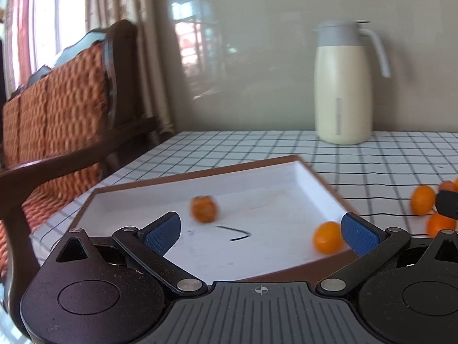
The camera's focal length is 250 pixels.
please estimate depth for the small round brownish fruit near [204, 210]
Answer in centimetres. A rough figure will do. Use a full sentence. In this image, the depth of the small round brownish fruit near [204, 210] is roughly 30 centimetres.
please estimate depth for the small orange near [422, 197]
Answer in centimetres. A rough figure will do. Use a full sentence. In this image, the depth of the small orange near [422, 197] is roughly 26 centimetres.
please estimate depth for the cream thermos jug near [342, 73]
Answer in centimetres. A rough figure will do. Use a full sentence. In this image, the depth of the cream thermos jug near [342, 73] is roughly 47 centimetres.
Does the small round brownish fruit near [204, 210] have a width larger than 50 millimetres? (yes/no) No
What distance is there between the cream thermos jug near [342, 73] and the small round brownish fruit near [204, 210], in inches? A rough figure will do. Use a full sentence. distance from the cream thermos jug near [342, 73] to the small round brownish fruit near [204, 210] is roughly 15 inches
